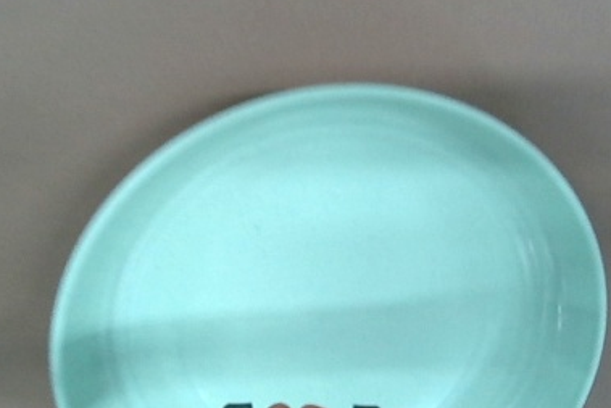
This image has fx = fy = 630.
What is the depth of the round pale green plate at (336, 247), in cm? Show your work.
True size ≈ 18.9 cm
Opposite edges: (61, 290), (606, 298)
Size in pixels = sqrt((606 - 61)^2 + (298 - 290)^2) = 545 px
Depth = focal length * true size / size in pixels = 630 * 18.9 / 545 = 21.8 cm
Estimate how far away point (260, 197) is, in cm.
21.4
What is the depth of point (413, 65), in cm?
21.5
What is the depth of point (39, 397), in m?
0.237
